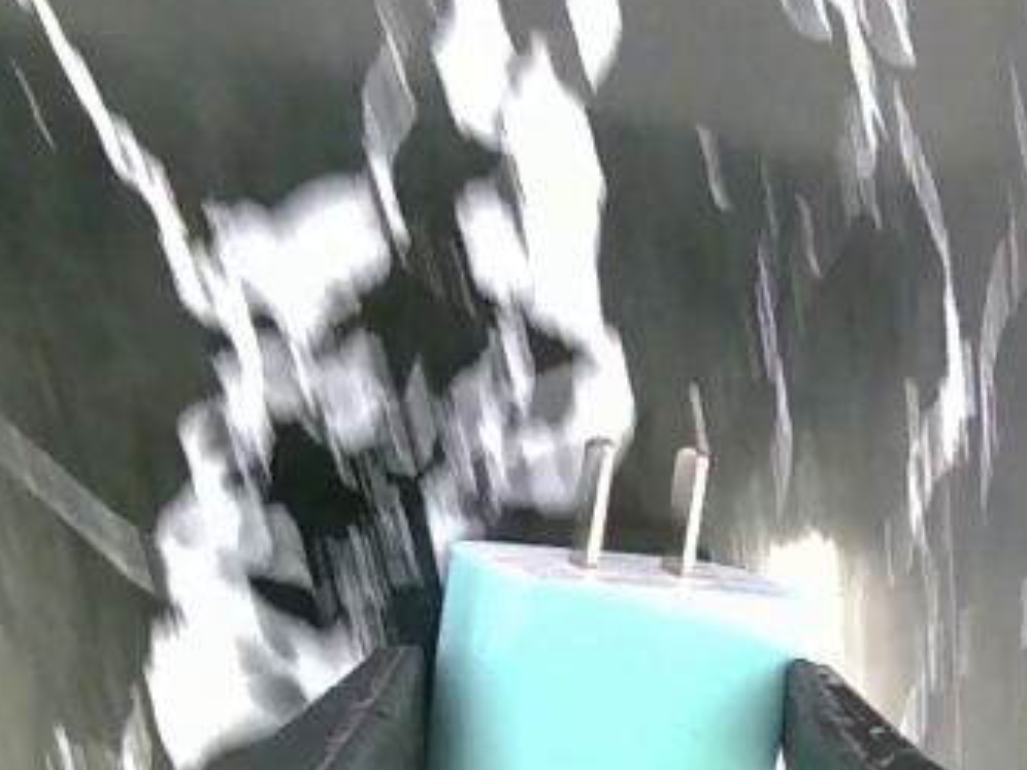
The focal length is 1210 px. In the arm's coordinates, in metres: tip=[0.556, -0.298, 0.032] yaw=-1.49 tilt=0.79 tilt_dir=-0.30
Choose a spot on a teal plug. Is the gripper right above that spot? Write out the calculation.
Teal plug: pixel (610, 688)
Spot straight below the gripper: (611, 693)
Gap right in the picture: about -0.006 m
Gap up in the picture: about 0.004 m
Picture right, in the arm's axes = (cos(yaw), sin(yaw)) = (cos(-1.49), sin(-1.49)) = (0.081, -0.997)
Picture up, in the arm's axes = (-sin(yaw), cos(yaw)) = (0.997, 0.081)
Move = gap right * picture right + gap up * picture up = -0.006 * (0.081, -0.997) + 0.004 * (0.997, 0.081) = (0.004, 0.006) m
Goal = tip + move = (0.556, -0.298) + (0.004, 0.006) = (0.560, -0.292) m
Distance to move = sqrt(0.004^2 + 0.006^2) = 0.007 m
Lined up (within 0.02 m)? 0.007 < 0.02, so yes
